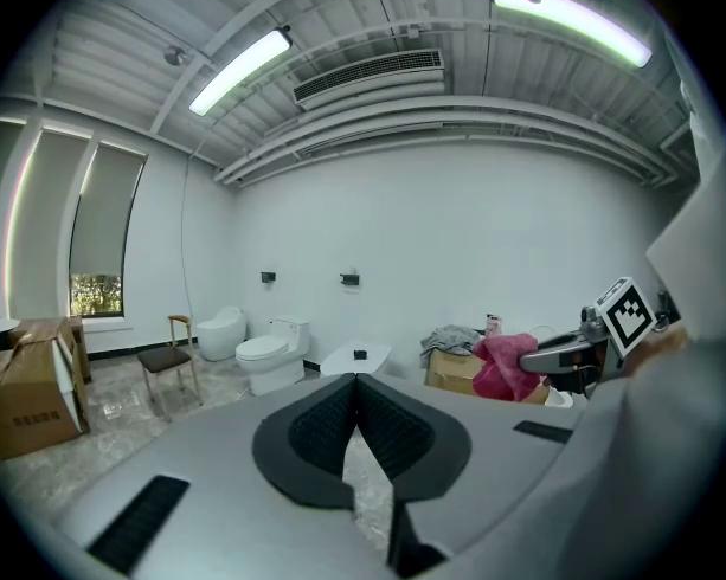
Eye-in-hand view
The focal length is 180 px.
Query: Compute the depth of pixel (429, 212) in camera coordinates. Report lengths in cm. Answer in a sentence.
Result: Pixel (429, 212) sits 146.5 cm from the camera.
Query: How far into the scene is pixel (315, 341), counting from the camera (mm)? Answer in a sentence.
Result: Pixel (315, 341) is at a depth of 1897 mm.
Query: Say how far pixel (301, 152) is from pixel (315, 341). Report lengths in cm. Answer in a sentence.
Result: The distance from pixel (301, 152) to pixel (315, 341) is 226.3 cm.
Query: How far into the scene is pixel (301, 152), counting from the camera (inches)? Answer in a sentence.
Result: The camera sees pixel (301, 152) at a depth of 69.9 in.
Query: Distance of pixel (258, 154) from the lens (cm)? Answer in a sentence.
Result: From where the picture was taken, pixel (258, 154) is about 162.3 cm away.
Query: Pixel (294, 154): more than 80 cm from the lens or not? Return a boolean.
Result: true
